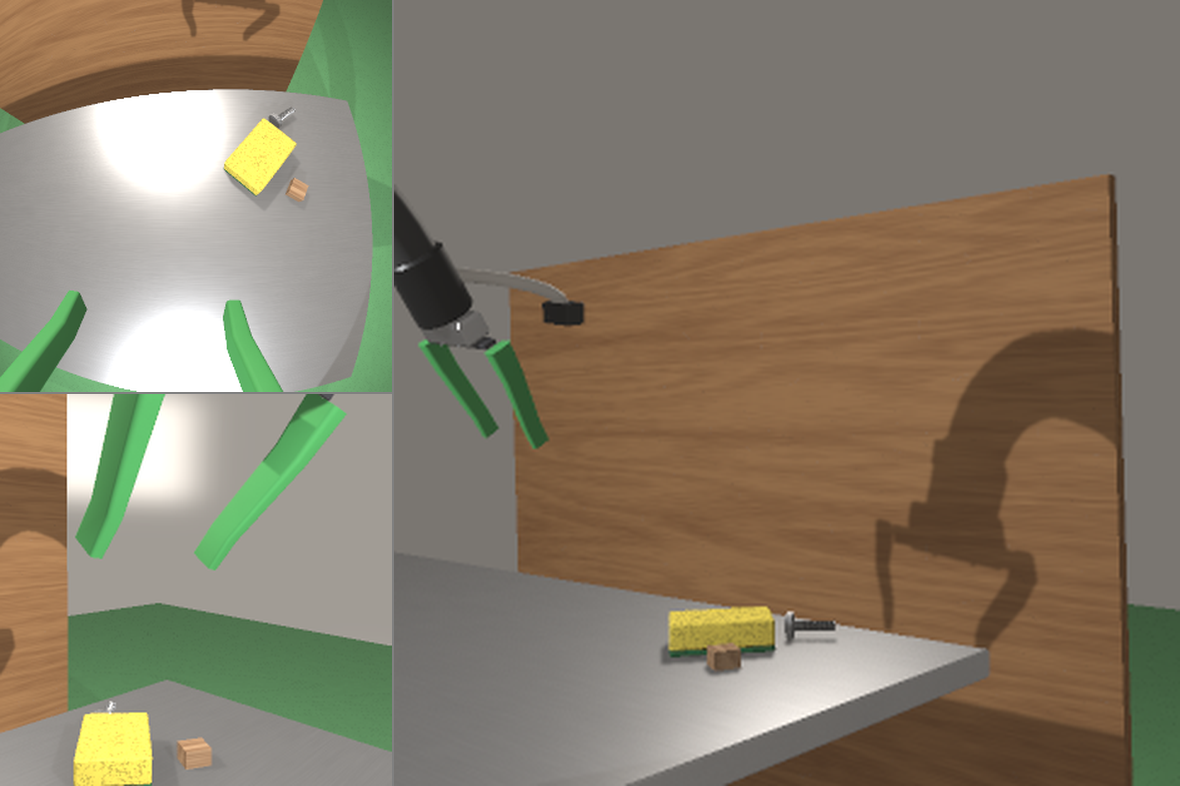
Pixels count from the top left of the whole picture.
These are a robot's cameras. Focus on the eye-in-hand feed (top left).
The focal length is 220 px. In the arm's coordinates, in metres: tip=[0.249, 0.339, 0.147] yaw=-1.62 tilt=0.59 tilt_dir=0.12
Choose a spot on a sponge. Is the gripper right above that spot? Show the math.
Sponge: at (259, 157)
Spot straight below the gripper: (190, 262)
Gap right in the picture ≈ 0.116 m
Gap up in the picture ≈ 0.168 m
Picture right, in the arm's axes = (cos(yaw), sin(yaw)) = (cos(-1.62), sin(-1.62)) = (-0.049, -0.999)
Picture up, in the arm's axes = (-sin(yaw), cos(yaw)) = (0.999, -0.049)
Move = gap right * picture right + gap up * picture up = 0.116 * (-0.049, -0.999) + 0.168 * (0.999, -0.049) = (0.162, -0.124) m
Goal = tip + move = (0.249, 0.339) + (0.162, -0.124) = (0.411, 0.215) m
Distance to move = sqrt(0.162^2 + (-0.124)^2) = 0.204 m
Lined up (within 0.02 m)? 0.204 >= 0.02, so no
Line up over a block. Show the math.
Block: at (297, 189)
Spot straight below the gripper: (190, 262)
Gap right in the picture ≈ 0.182 m
Gap up in the picture ≈ 0.118 m
Picture right, in the arm's axes = (cos(yaw), sin(yaw)) = (cos(-1.62), sin(-1.62)) = (-0.049, -0.999)
Picture up, in the arm's axes = (-sin(yaw), cos(yaw)) = (0.999, -0.049)
Move = gap right * picture right + gap up * picture up = 0.182 * (-0.049, -0.999) + 0.118 * (0.999, -0.049) = (0.109, -0.188) m
Goal = tip + move = (0.249, 0.339) + (0.109, -0.188) = (0.358, 0.151) m
Distance to move = sqrt(0.109^2 + (-0.188)^2) = 0.217 m
Lined up already (within 0.02 m)? 0.217 >= 0.02, so no
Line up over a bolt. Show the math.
Bolt: at (278, 118)
Spot straight below the gripper: (190, 262)
Gap right in the picture ≈ 0.162 m
Gap up in the picture ≈ 0.247 m
Picture right, in the arm's axes = (cos(yaw), sin(yaw)) = (cos(-1.62), sin(-1.62)) = (-0.049, -0.999)
Picture up, in the arm's axes = (-sin(yaw), cos(yaw)) = (0.999, -0.049)
Move = gap right * picture right + gap up * picture up = 0.162 * (-0.049, -0.999) + 0.247 * (0.999, -0.049) = (0.239, -0.174) m
Goal = tip + move = (0.249, 0.339) + (0.239, -0.174) = (0.488, 0.165) m
Distance to move = sqrt(0.239^2 + (-0.174)^2) = 0.296 m
Lined up already (within 0.02 m)? 0.296 >= 0.02, so no
